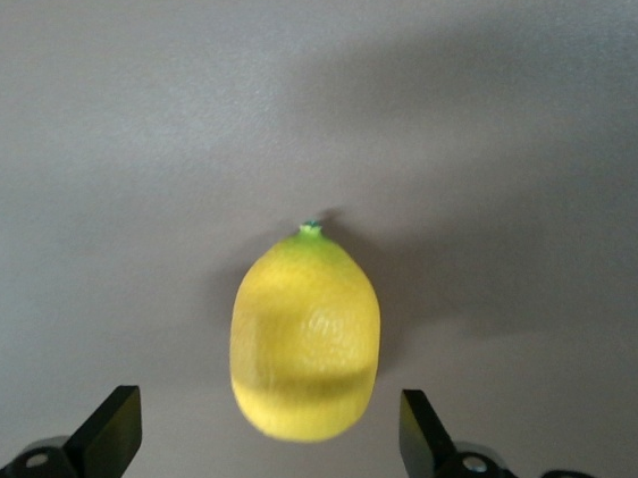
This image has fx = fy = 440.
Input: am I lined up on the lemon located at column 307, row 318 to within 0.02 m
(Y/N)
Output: N
